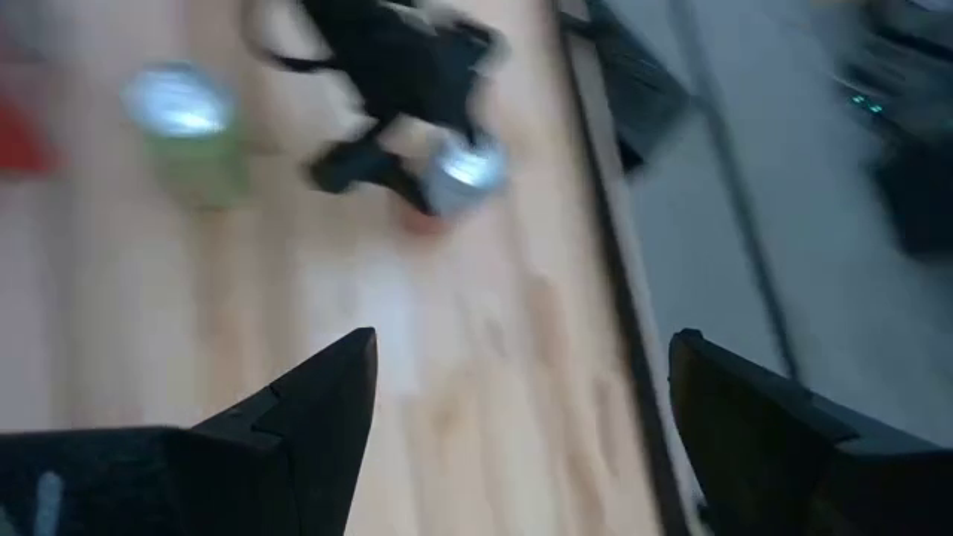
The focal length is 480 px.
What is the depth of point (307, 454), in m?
0.063
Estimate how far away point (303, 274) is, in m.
0.425
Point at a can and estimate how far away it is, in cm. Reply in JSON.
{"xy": [180, 104], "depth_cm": 30.1}
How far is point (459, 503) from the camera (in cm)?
43.2
